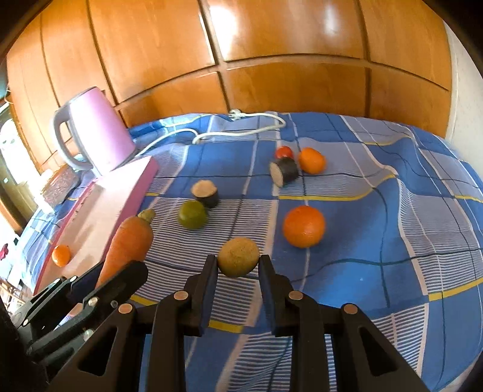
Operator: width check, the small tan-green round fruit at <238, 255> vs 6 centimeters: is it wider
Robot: no
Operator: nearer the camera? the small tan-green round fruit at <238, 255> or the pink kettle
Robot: the small tan-green round fruit
